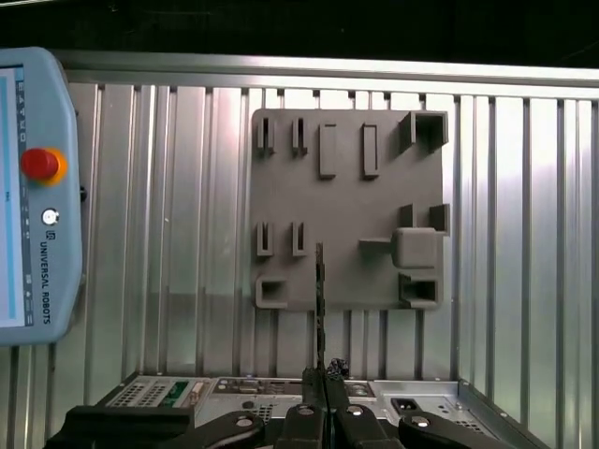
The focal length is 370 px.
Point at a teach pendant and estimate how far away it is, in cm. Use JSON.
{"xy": [33, 234], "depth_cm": 35.7}
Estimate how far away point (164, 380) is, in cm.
37.4
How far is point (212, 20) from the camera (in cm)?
119.1
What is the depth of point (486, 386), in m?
0.40
